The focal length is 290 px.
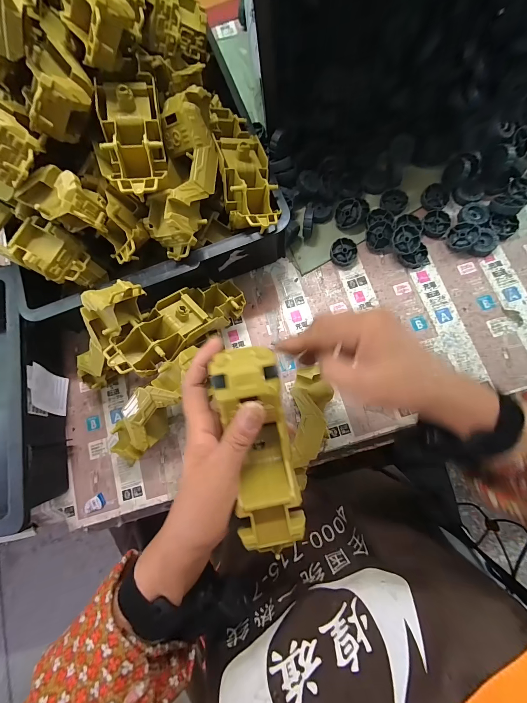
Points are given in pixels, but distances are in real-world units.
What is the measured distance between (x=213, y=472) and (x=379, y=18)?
1.786 feet

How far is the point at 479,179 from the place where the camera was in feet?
1.410

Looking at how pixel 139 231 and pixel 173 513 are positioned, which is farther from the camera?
pixel 139 231

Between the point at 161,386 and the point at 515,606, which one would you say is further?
the point at 161,386

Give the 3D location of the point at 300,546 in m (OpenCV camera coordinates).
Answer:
(0.041, 0.218, 0.324)

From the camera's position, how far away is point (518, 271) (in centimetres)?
40.0

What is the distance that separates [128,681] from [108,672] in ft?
0.053

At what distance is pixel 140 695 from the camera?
209mm

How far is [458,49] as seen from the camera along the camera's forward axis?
370 mm

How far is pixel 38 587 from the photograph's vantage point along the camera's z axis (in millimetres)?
1068

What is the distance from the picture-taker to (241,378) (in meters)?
0.228

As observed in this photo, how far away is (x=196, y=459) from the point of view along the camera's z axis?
0.228 metres

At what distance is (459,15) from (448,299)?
338 mm

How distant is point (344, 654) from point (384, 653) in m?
0.029

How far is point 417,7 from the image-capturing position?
344 mm

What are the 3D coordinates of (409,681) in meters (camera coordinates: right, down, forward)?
(0.092, 0.208, 0.183)

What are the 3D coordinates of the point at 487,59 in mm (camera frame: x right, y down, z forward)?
(284, -370, 368)

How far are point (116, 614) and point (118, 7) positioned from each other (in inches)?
19.33

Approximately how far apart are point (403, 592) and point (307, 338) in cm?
20.8

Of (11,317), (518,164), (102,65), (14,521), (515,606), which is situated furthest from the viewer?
(518,164)

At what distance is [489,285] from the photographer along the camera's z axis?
403mm

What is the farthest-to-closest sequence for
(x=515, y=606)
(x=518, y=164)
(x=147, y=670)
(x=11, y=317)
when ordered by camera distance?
(x=518, y=164) > (x=11, y=317) > (x=147, y=670) > (x=515, y=606)

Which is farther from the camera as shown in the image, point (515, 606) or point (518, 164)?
point (518, 164)
